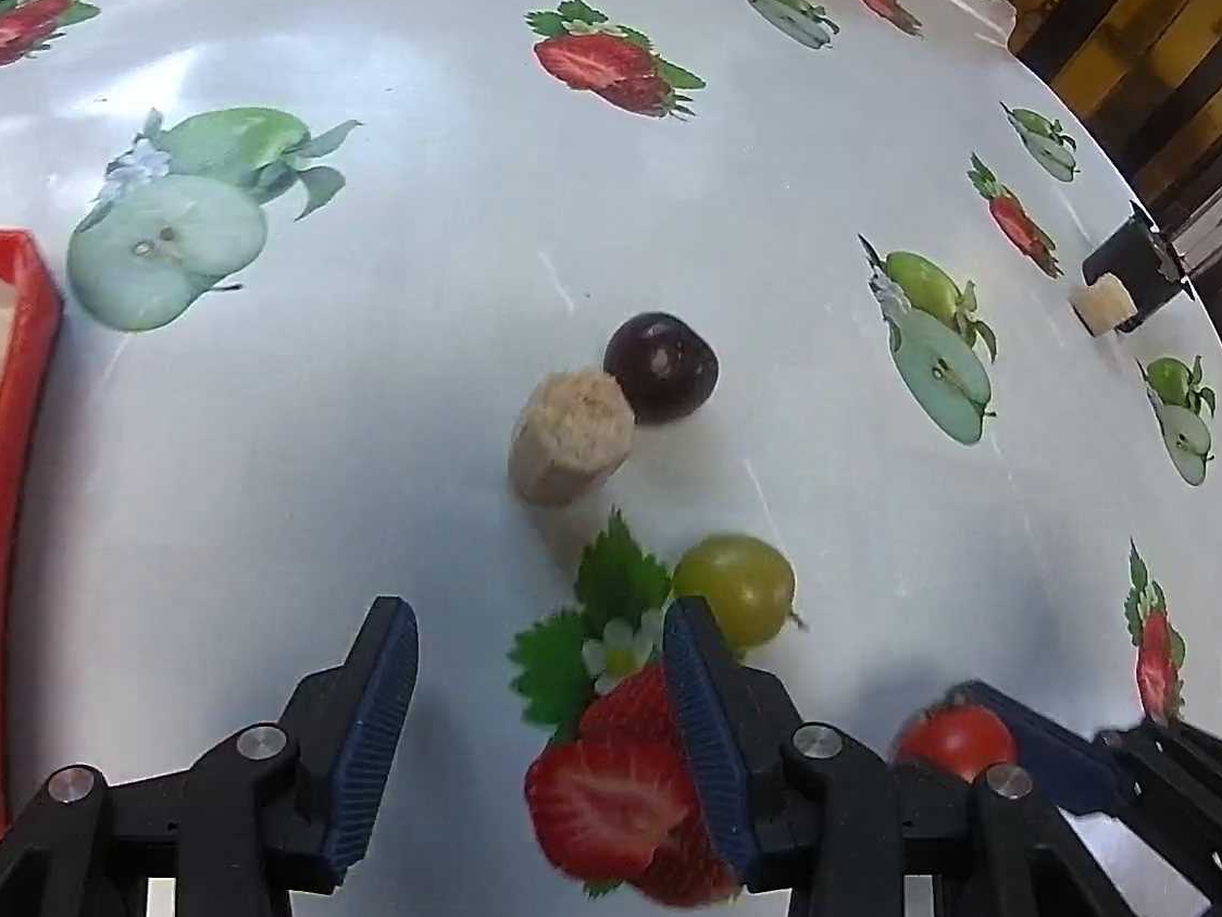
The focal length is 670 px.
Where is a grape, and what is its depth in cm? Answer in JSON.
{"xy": [665, 369], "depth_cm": 15.8}
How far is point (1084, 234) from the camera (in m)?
0.350
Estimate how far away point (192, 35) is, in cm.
20.2
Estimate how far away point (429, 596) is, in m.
0.141
